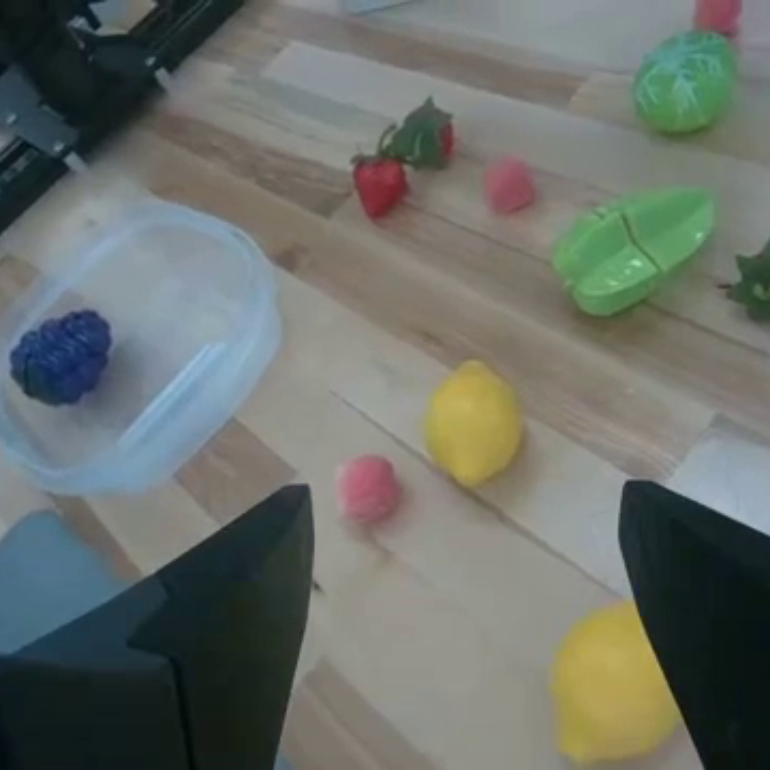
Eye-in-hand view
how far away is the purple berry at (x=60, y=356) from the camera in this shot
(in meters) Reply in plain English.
Roughly 0.399 metres.

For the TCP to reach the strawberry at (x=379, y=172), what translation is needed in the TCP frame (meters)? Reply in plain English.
0.025 metres to the left, 0.031 metres up and 0.330 metres forward in the hand's frame.

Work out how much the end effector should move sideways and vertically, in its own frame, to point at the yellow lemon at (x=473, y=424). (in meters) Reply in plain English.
To line the gripper up with the yellow lemon at (x=473, y=424) in its own frame, it should move 0.018 metres to the right and 0.059 metres down.

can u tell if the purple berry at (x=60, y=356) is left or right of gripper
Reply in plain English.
That's left.

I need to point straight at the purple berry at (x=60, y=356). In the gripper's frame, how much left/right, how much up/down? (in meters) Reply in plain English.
Aligning the claw with the purple berry at (x=60, y=356) in the gripper's own frame takes 0.208 metres to the left and 0.067 metres down.

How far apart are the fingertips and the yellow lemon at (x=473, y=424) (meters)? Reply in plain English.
My estimate: 0.180 metres.

